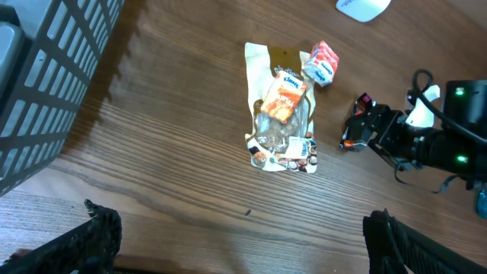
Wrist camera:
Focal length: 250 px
Input: how far sideways is the packet at (281, 144) from the tool tip
Give it in cm.
Output: 6.6 right
Input: please estimate depth for the packet at (281, 144)
Give it in cm. Number only.
Output: 43.4
